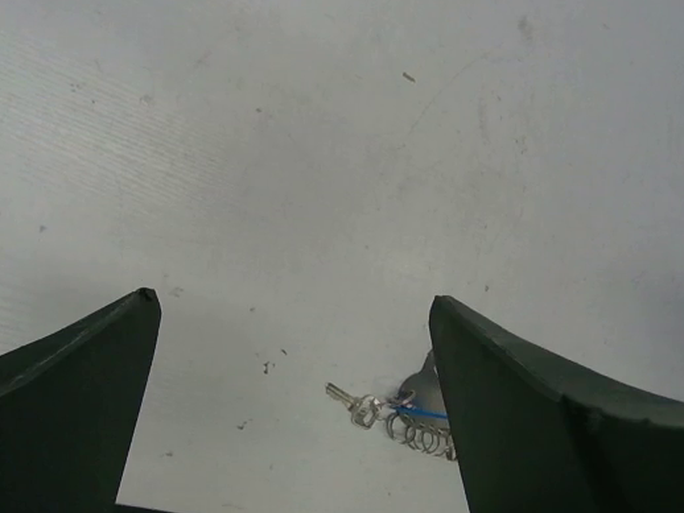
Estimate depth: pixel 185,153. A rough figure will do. 32 cm
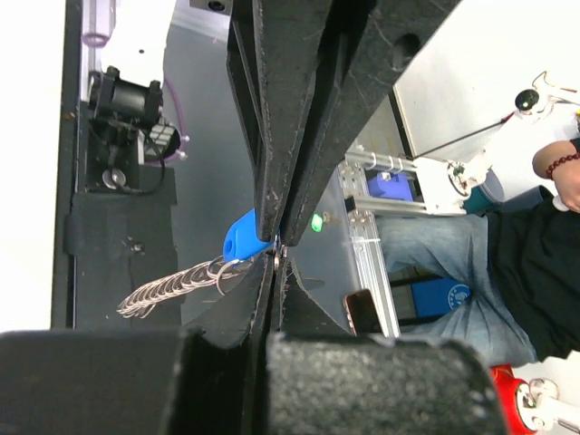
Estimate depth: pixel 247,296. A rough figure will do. 10 cm
